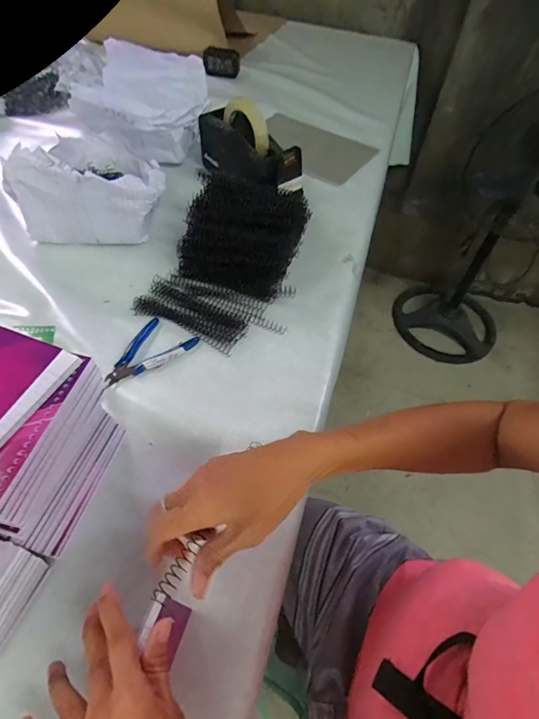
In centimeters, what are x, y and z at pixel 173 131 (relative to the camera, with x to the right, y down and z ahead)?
(-16.6, -39.4, 68.4)

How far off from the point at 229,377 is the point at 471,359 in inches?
58.61

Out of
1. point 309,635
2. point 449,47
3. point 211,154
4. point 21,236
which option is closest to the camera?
point 309,635

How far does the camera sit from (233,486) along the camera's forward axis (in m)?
0.29

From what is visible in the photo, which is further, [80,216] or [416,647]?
[80,216]

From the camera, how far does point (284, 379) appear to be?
1.599 feet

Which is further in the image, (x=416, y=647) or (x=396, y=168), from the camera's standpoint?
(x=396, y=168)

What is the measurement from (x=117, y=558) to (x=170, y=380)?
0.641ft

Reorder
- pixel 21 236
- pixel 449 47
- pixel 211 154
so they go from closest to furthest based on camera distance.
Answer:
pixel 21 236 → pixel 211 154 → pixel 449 47

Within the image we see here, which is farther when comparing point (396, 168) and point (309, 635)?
point (396, 168)

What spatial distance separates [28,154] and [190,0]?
78.2 centimetres

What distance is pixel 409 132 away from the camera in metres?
1.52

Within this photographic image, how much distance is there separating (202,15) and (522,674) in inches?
52.39

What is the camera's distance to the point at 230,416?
45.4 cm

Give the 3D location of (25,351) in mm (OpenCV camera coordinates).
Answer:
(-196, -6, 319)

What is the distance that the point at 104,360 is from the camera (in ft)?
1.58

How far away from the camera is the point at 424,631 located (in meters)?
0.37

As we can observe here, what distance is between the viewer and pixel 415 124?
4.863 feet

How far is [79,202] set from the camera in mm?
549

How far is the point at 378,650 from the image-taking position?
0.38m

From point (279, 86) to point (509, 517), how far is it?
136.8 cm

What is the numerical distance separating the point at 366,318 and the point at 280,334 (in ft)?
3.89

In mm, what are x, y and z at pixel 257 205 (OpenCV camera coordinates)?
(-17, -217, 558)
